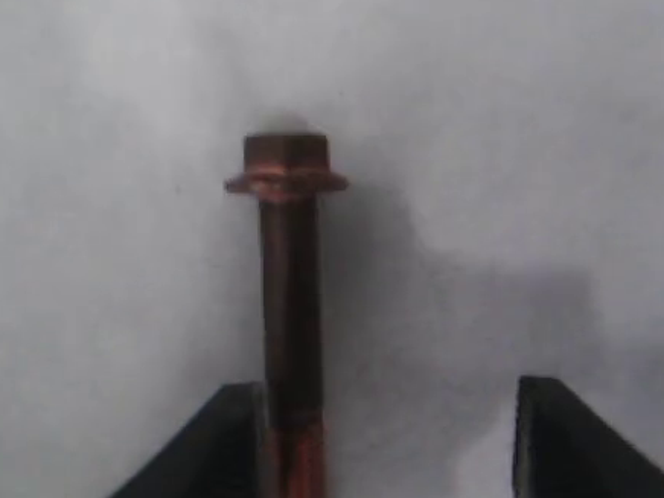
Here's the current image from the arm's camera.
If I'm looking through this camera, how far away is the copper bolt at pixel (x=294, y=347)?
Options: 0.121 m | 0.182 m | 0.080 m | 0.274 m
0.121 m

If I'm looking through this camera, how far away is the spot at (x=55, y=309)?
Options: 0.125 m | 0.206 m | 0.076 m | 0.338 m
0.125 m

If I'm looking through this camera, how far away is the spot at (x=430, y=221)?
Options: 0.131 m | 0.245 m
0.131 m

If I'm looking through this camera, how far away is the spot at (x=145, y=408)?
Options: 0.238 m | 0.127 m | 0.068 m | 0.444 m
0.127 m

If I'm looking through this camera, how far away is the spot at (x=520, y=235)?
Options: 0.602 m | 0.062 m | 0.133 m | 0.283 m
0.133 m

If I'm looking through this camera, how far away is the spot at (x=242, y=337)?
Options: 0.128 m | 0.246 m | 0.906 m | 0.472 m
0.128 m

